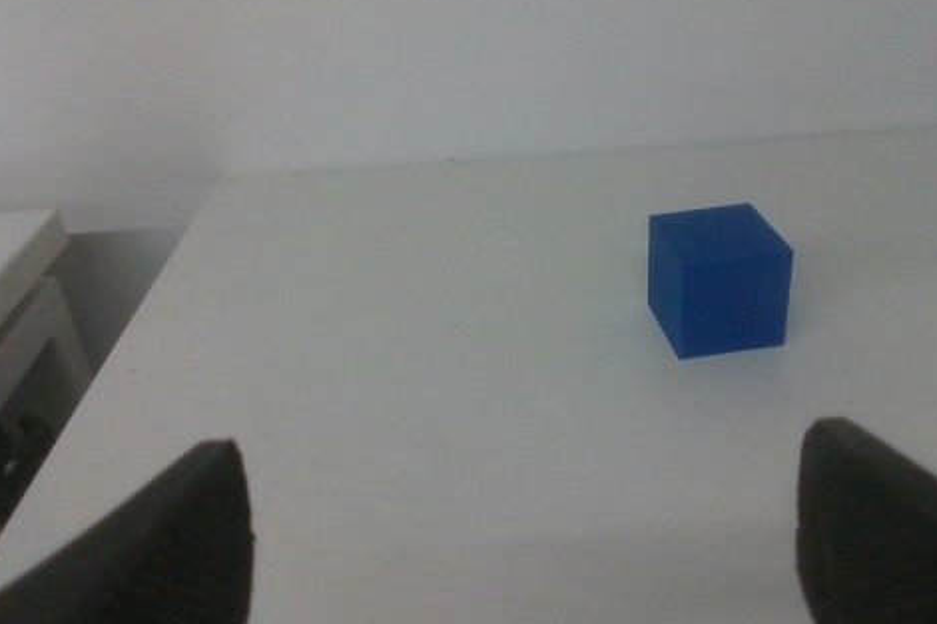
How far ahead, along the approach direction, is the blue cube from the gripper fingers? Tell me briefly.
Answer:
26.8 cm along the approach axis.
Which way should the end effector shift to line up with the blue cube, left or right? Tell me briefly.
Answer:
That's right.
